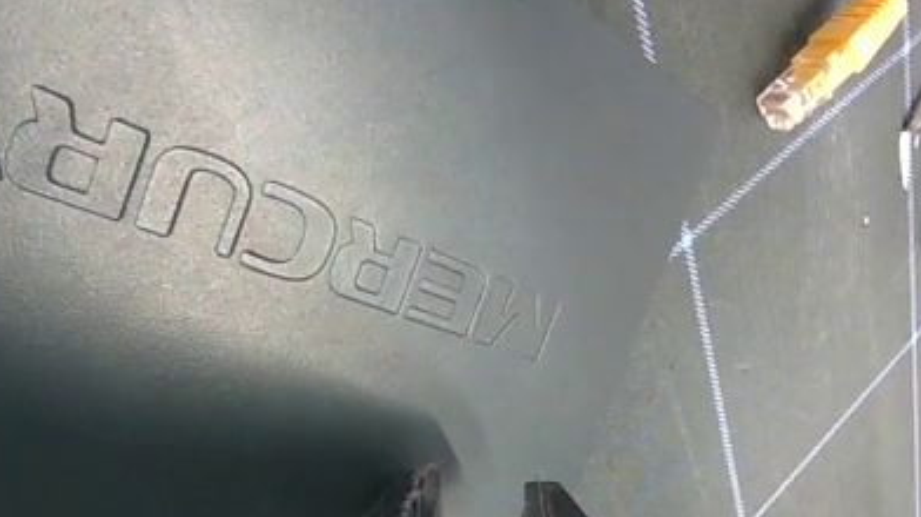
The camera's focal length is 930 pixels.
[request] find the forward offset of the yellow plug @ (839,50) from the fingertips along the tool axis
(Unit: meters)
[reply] 0.109 meters
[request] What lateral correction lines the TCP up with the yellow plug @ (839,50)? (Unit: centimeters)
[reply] right: 8.3 centimeters
